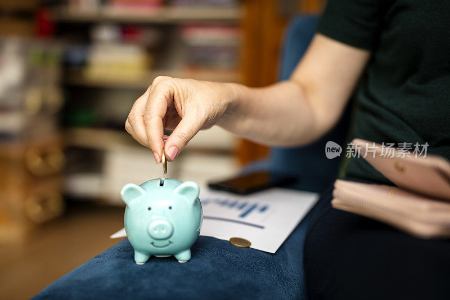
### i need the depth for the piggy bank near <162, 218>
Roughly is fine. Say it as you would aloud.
Five hundred seventy-nine millimetres

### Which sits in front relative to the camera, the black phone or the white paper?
The white paper

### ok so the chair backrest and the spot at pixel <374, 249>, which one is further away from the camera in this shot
The chair backrest

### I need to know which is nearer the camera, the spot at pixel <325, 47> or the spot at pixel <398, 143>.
The spot at pixel <398, 143>

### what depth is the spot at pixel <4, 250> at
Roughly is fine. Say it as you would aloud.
One thousand four hundred nine millimetres

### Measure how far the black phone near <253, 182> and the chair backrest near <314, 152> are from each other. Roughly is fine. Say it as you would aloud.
One hundred sixty-five millimetres

